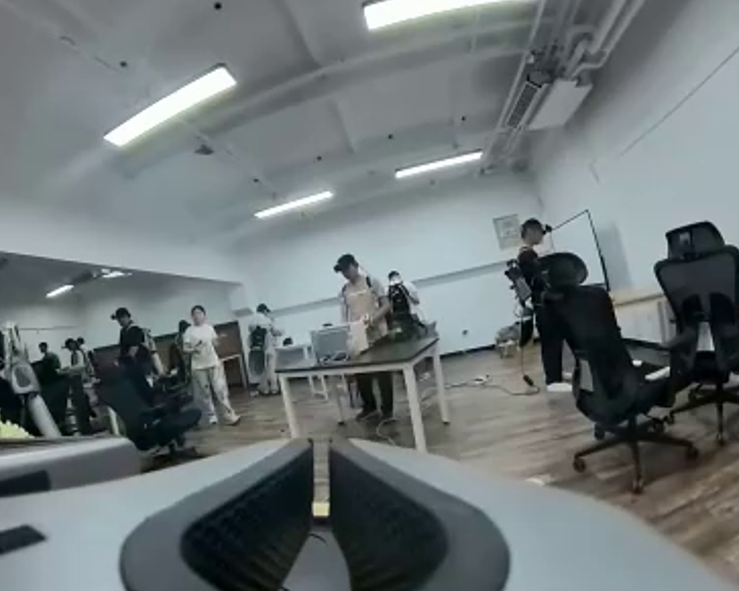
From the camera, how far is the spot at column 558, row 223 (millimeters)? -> ~4565 mm
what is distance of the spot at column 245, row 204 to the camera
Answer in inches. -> ~175.4 in
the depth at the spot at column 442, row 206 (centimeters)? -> ~526.8 cm
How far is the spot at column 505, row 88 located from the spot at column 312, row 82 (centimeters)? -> ~241.2 cm
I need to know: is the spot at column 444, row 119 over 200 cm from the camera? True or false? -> true
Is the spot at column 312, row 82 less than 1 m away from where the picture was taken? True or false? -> false
